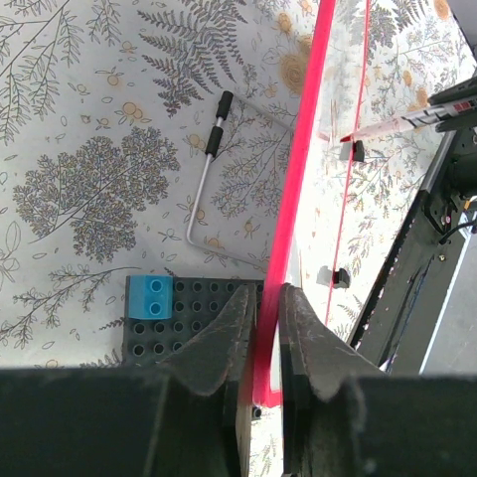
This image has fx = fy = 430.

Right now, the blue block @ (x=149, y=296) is 19.1 centimetres from the gripper tips.
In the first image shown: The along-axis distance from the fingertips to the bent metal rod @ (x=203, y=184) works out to 20.1 centimetres.
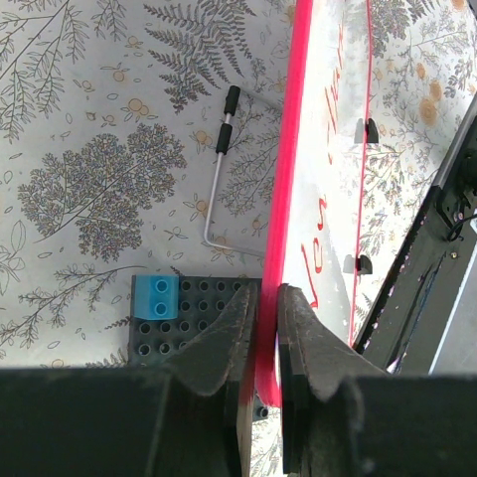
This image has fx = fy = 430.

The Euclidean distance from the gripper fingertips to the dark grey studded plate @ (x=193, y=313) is 21.0 centimetres.
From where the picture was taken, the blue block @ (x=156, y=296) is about 31.0 centimetres away.
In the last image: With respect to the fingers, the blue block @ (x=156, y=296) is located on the left.
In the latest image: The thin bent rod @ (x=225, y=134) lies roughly 26.0 centimetres from the fingertips.
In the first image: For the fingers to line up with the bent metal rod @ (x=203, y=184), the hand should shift 6.4 centimetres left.
